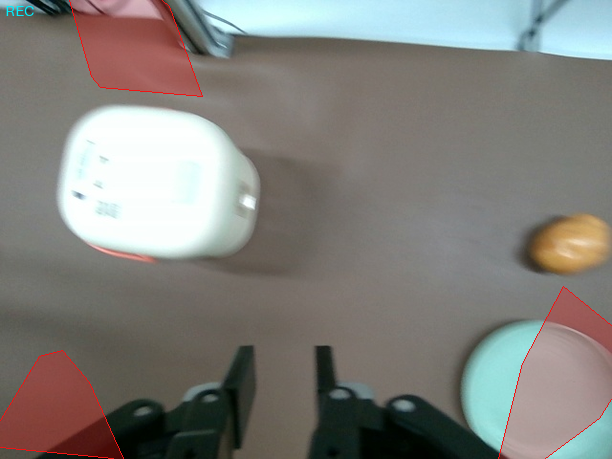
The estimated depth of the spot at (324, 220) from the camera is 21.7 inches.
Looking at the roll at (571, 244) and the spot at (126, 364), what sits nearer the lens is the roll at (571, 244).
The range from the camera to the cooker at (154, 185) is 15.2 inches.
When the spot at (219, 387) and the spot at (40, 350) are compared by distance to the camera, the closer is the spot at (219, 387).
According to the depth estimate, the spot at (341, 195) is 21.7 inches from the camera.
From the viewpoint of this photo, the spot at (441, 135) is 21.2 inches away.
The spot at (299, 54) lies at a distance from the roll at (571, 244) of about 18.3 inches.
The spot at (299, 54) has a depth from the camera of 22.4 inches.
